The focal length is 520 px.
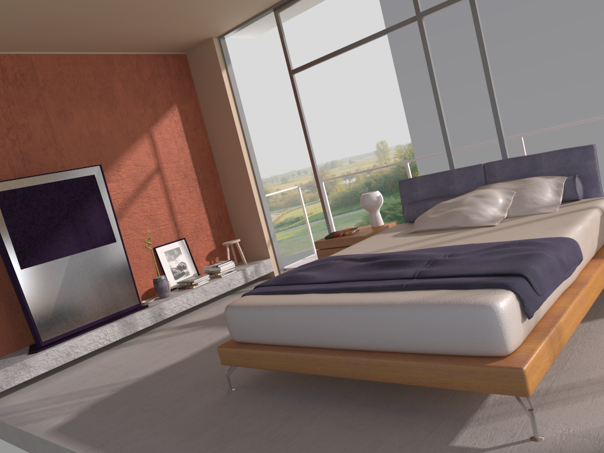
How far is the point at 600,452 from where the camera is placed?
6.32 feet

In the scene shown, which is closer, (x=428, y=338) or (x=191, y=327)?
(x=428, y=338)

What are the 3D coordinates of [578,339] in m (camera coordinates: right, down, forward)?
(1.53, 0.62, 2.89)

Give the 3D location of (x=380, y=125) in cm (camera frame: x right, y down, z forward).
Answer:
(366, -467, 2430)

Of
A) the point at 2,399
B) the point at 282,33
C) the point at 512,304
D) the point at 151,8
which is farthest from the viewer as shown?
the point at 282,33

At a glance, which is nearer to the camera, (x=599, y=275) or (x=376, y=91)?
(x=599, y=275)

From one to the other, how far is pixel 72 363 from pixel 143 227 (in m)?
1.74

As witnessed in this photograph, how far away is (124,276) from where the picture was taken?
5.44 meters

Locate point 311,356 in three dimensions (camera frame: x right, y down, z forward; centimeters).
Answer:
(5, 70, 282)

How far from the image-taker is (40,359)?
4.66 metres

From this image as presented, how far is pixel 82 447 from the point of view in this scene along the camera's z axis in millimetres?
3113

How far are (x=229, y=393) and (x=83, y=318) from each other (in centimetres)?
238

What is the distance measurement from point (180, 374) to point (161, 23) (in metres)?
3.72

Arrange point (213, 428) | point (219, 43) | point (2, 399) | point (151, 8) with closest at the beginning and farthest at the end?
point (213, 428), point (2, 399), point (151, 8), point (219, 43)

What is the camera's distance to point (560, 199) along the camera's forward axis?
148 inches

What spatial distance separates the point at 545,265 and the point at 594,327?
0.83m

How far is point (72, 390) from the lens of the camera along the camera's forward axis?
4.27 meters

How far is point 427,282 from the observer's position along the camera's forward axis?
2567 millimetres

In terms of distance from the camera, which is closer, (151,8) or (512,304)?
(512,304)

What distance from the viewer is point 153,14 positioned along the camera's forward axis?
527 centimetres

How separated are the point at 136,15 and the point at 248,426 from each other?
416 centimetres

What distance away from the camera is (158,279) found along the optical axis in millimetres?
5819

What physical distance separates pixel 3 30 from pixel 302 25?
20252 millimetres
